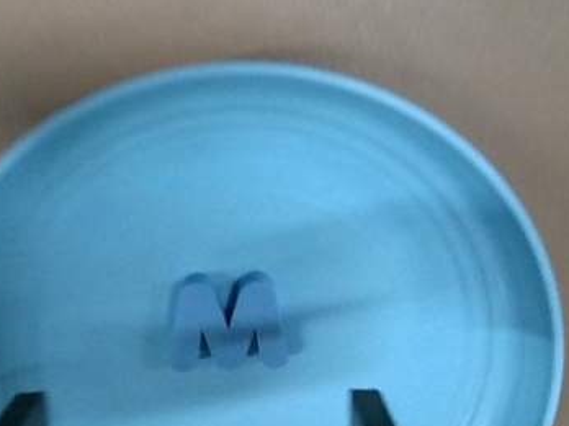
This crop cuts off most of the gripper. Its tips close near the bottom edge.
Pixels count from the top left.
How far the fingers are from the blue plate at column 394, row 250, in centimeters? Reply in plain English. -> Straight-line range from the fingertips to the blue plate at column 394, row 250: 8 cm.
